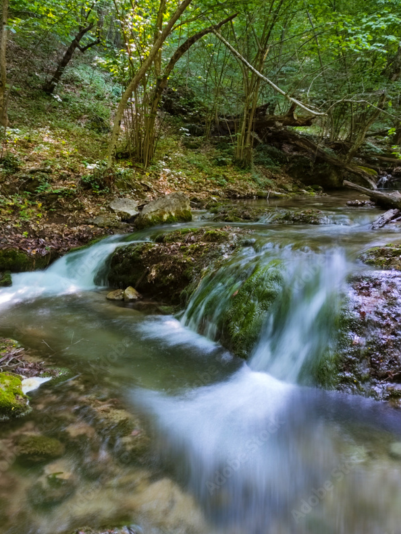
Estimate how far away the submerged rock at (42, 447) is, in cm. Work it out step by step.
Opposite edges: (15, 448), (64, 448)
Real size ≈ 36.7 cm
Apparent size = 64 - 15 = 49 px
Focal length ≈ 350 px
Depth = focal length × real size / apparent size = 350 × 36.7 / 49 = 262.1 cm
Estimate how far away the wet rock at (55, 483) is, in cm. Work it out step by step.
Opposite edges: (53, 461), (53, 506)
Real size ≈ 29.5 cm
Apparent size = 506 - 461 = 45 px
Depth = focal length × real size / apparent size = 350 × 29.5 / 45 = 229.4 cm
